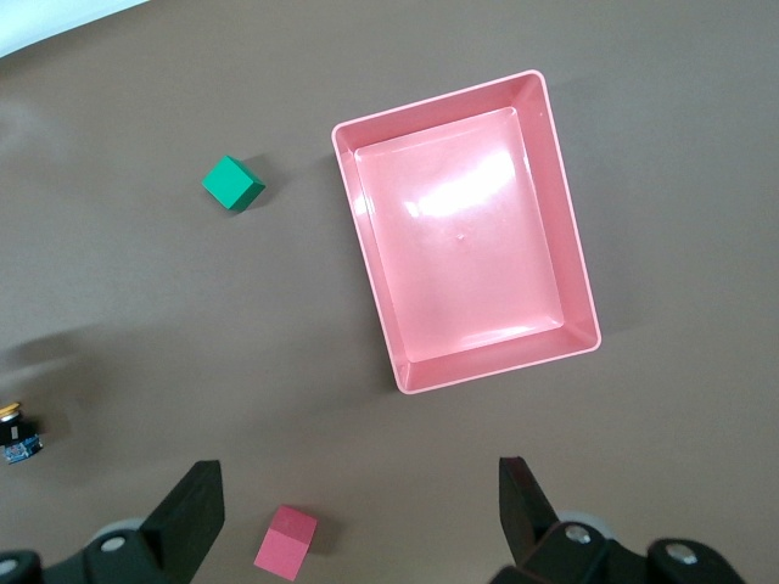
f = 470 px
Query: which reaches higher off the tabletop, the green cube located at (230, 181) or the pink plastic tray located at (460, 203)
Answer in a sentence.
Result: Of the green cube located at (230, 181) and the pink plastic tray located at (460, 203), the pink plastic tray is taller.
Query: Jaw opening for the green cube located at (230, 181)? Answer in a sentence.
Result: Measured across, the green cube located at (230, 181) comes to 6.2 cm.
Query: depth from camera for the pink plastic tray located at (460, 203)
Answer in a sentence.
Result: The scene depth at the pink plastic tray located at (460, 203) is 62.3 cm.
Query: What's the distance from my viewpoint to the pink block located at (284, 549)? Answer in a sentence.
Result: The pink block located at (284, 549) lies at roughly 63.9 cm from the camera.
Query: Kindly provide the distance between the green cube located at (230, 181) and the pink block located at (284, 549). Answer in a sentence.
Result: The pink block located at (284, 549) lies at a distance from the green cube located at (230, 181) of about 49.5 cm.
